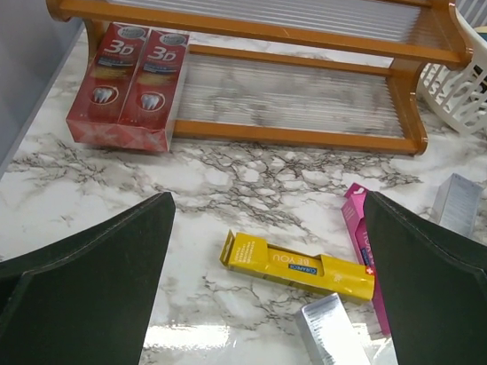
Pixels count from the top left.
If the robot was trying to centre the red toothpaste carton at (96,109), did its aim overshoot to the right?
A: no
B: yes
B
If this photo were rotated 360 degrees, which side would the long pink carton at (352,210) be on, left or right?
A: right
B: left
A
